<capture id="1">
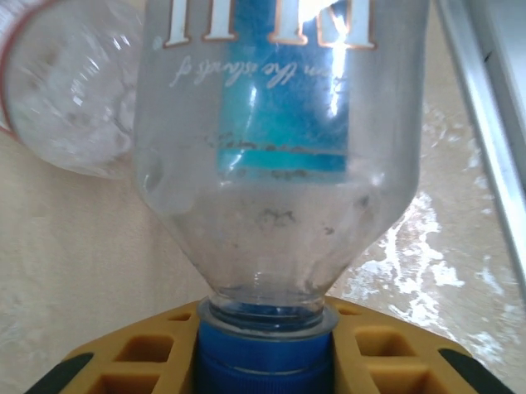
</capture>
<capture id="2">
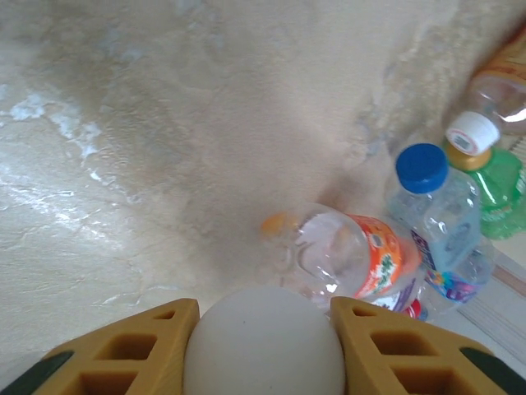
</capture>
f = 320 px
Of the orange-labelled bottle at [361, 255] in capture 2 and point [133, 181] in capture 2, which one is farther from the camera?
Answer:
The orange-labelled bottle at [361, 255] in capture 2.
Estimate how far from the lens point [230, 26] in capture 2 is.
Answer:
131mm.
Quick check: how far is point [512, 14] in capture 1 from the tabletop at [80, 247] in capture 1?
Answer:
226mm.
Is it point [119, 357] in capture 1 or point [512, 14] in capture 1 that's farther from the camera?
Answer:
Point [512, 14] in capture 1.
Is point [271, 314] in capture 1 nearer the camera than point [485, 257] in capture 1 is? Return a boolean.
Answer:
True
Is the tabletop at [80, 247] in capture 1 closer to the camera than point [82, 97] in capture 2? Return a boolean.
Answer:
False
